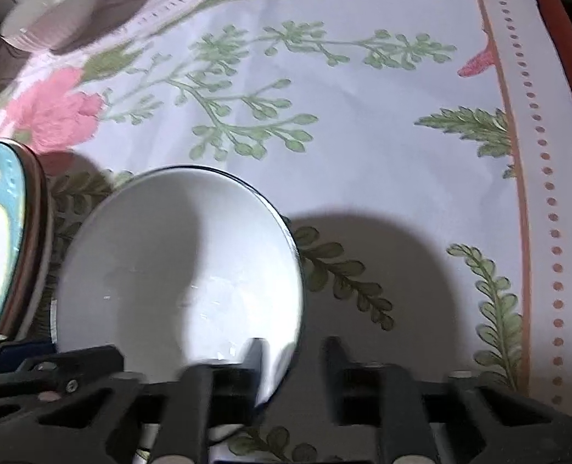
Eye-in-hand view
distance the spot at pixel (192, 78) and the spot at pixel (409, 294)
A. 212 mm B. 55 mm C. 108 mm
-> A.
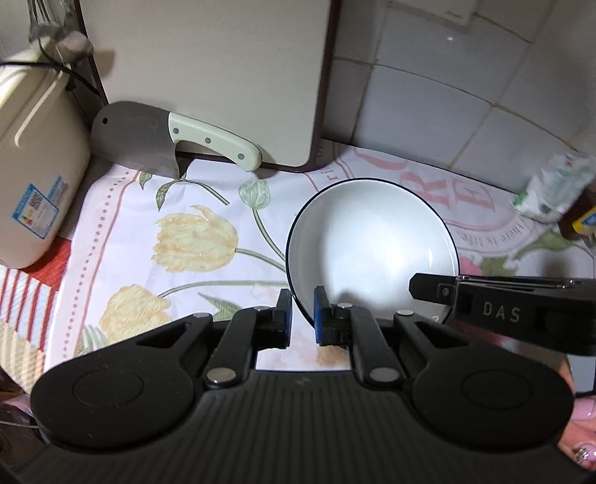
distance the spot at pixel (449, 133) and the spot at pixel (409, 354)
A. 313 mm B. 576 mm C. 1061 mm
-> A.
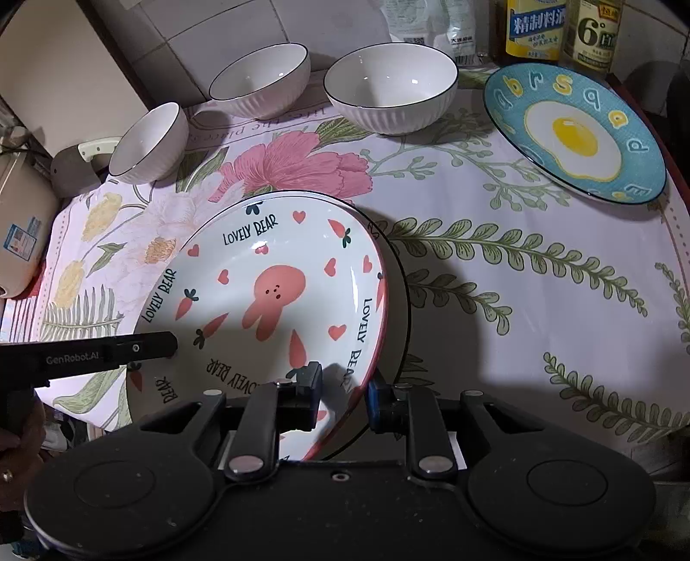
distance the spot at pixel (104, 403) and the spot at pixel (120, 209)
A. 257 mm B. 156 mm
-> A.
